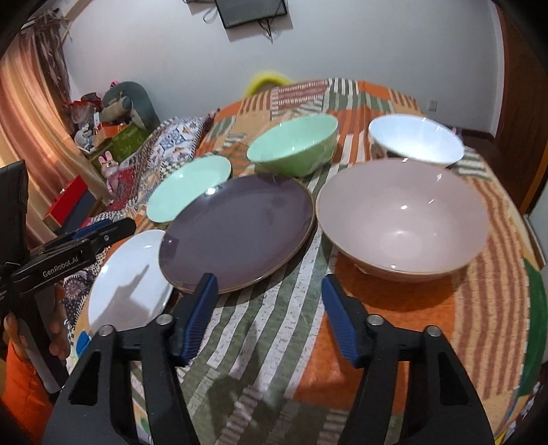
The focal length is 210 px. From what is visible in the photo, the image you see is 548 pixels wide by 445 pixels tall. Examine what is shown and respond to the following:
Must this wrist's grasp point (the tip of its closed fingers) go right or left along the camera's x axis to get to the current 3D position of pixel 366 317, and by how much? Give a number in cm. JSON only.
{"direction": "right", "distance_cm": 4.0}

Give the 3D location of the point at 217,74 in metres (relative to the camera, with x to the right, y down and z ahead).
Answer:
(-0.348, -1.040, 1.135)

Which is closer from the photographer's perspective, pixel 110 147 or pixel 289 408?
pixel 289 408

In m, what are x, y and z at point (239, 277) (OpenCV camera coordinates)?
(-0.026, 0.045, 0.185)

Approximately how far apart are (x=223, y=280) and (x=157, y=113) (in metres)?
1.727

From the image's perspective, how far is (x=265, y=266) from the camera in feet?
0.602

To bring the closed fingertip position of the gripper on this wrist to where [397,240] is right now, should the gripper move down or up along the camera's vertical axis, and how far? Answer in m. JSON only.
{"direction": "up", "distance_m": 0.024}

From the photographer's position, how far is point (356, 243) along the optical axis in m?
0.173

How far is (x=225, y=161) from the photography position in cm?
38.1

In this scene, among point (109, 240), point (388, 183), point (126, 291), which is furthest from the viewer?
point (126, 291)

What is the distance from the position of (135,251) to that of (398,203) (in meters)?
0.375

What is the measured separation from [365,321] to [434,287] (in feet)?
0.375

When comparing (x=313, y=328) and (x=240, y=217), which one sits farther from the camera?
(x=240, y=217)

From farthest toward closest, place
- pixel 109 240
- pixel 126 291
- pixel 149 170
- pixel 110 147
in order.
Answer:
pixel 110 147 → pixel 149 170 → pixel 126 291 → pixel 109 240

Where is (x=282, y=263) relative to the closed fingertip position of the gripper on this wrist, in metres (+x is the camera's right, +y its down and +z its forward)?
(0.010, -0.006, 0.045)

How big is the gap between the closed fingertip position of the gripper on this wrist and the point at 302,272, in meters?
0.062

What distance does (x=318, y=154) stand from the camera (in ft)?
0.820

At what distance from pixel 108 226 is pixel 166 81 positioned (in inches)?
62.22

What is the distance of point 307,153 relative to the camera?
0.793 feet

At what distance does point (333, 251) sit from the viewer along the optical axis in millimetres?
186

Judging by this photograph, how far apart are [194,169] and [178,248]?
0.235 metres

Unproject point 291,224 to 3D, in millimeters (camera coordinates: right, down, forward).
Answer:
(24, -3, 217)

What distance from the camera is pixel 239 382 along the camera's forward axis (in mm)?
127

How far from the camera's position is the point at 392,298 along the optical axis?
0.140m

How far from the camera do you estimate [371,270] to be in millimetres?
122

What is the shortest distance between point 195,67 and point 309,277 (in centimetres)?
155.5
